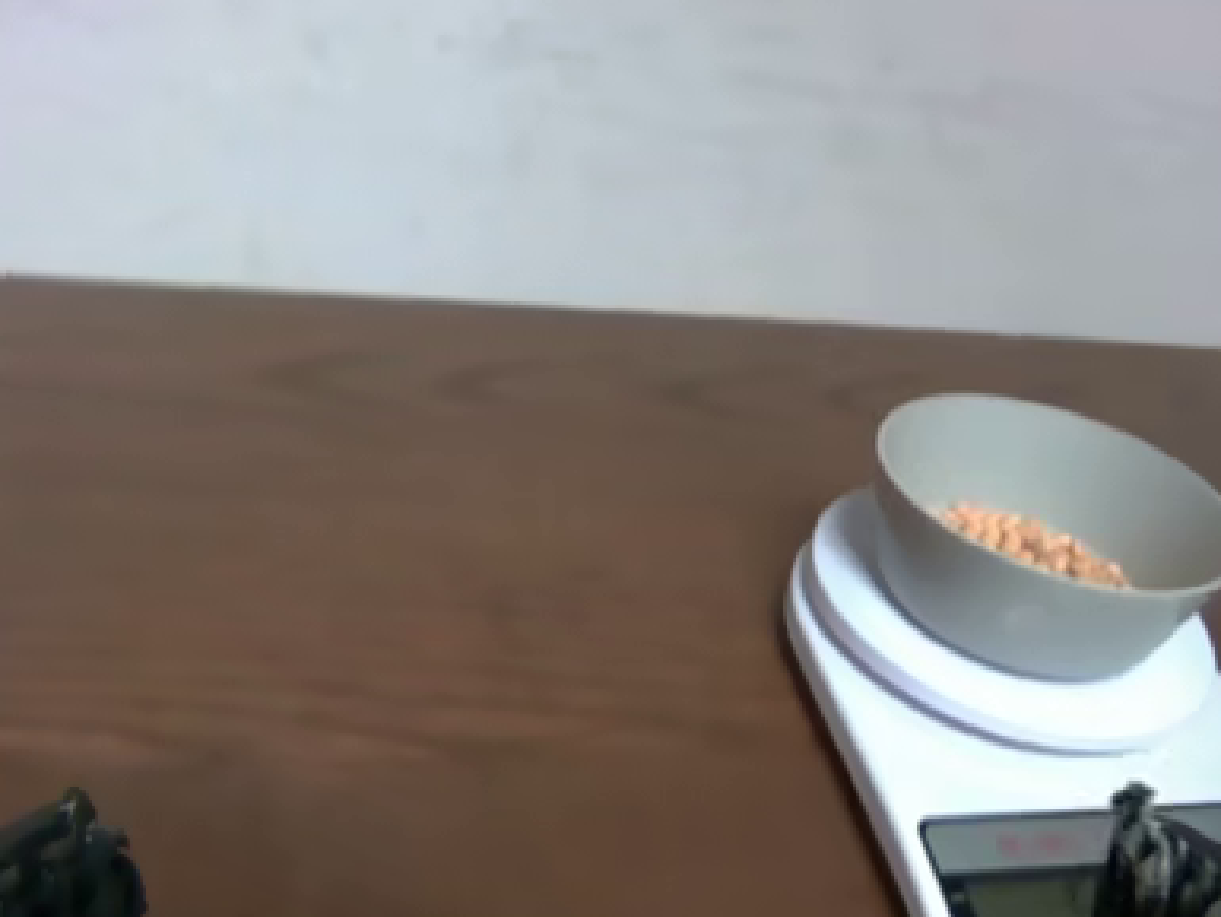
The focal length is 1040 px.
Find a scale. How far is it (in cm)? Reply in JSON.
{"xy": [991, 756], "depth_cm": 31.2}
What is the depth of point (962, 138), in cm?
60.8
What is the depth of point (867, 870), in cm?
30.0
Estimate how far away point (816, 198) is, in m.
0.611
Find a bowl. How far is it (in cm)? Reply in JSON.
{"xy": [1006, 455], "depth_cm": 38.8}
